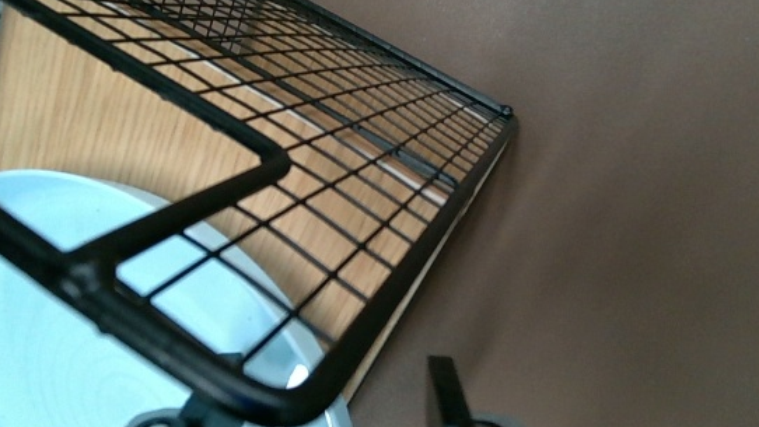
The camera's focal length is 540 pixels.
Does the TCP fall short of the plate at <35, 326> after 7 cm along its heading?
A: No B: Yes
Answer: A
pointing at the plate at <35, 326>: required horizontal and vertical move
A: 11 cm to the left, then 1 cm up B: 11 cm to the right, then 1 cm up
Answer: A
